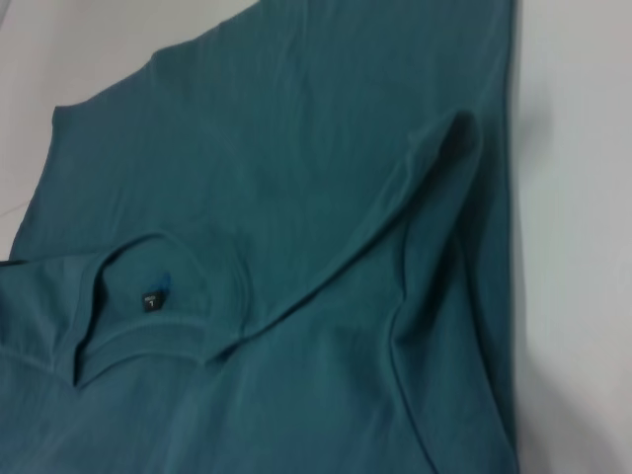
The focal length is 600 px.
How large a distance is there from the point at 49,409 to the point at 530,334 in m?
0.37

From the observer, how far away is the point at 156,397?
387 mm

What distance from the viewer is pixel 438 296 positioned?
28.0cm

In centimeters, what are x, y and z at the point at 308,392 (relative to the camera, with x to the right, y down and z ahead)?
(-0.7, 7.8, 30.8)

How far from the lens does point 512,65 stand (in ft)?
1.05

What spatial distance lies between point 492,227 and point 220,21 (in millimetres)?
375

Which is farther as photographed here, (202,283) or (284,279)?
(202,283)

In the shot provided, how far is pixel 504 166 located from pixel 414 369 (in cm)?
10.9

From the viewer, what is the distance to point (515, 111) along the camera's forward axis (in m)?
0.31

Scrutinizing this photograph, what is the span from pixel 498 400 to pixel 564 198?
0.308ft

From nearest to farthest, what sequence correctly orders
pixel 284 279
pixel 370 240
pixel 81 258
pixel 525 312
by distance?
1. pixel 525 312
2. pixel 370 240
3. pixel 284 279
4. pixel 81 258

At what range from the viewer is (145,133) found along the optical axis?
21.84 inches

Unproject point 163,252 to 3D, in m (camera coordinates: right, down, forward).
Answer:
(-0.118, 0.009, 0.449)

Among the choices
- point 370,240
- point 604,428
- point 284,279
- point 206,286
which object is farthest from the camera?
point 206,286

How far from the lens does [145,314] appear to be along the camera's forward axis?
43.1 cm

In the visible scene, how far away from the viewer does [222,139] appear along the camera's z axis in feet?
1.53

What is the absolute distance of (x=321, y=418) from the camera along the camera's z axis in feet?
0.97

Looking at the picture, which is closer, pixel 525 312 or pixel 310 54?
pixel 525 312

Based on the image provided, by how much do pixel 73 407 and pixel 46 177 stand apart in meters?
0.31

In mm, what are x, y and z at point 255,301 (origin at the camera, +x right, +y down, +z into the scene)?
(-40, 38, 362)

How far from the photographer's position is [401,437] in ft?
0.87

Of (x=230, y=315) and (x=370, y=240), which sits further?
(x=230, y=315)

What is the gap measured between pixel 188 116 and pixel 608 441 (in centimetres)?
41.2
